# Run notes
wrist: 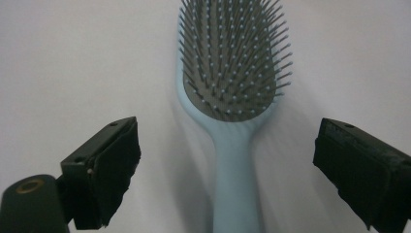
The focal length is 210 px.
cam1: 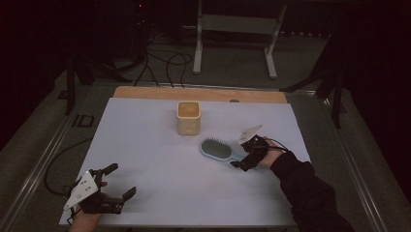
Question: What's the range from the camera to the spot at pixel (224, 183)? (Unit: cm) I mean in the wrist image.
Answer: 12.1 cm

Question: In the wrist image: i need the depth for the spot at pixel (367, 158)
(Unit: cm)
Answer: 6.3 cm

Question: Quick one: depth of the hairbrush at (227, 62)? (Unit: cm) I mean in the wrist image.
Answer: 13.3 cm

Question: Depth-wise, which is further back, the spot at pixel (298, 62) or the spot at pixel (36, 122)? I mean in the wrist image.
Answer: The spot at pixel (298, 62)

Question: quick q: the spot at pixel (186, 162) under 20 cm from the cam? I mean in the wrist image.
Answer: Yes

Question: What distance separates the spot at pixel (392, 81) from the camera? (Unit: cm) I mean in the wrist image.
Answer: 16.8 cm

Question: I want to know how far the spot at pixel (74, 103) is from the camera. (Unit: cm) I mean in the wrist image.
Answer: 14.7 cm

